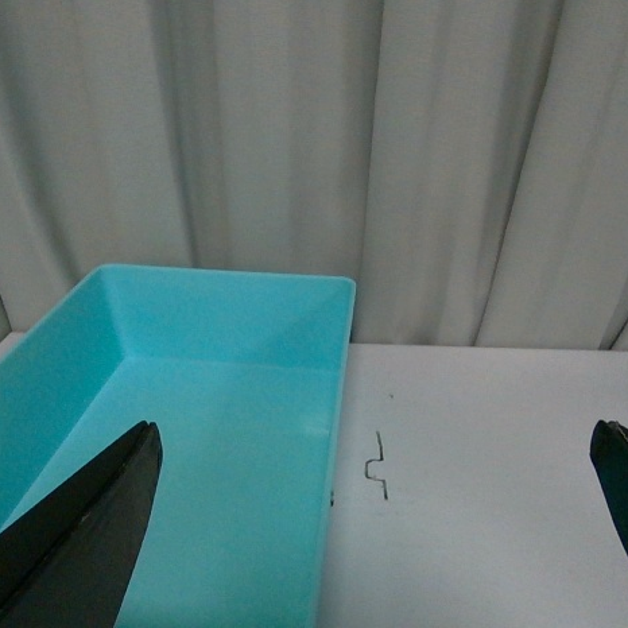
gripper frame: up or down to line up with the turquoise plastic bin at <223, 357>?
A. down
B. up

A

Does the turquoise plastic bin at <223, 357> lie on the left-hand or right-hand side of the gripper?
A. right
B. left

B

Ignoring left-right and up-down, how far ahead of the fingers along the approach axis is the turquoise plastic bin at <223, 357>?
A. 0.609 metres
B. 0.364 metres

B

